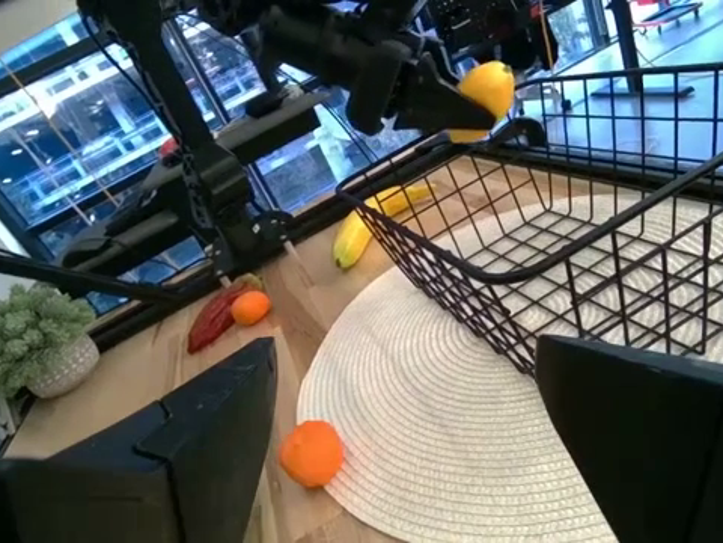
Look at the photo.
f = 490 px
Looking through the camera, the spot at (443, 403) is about thirteen inches away.
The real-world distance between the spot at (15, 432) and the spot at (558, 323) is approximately twenty-six inches.
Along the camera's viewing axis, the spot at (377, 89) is fifteen inches out.
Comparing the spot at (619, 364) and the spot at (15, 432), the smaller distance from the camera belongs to the spot at (619, 364).
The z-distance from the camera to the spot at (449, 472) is eleven inches.
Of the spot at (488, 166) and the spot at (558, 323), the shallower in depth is the spot at (558, 323).
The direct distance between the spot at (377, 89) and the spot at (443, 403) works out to nine inches.
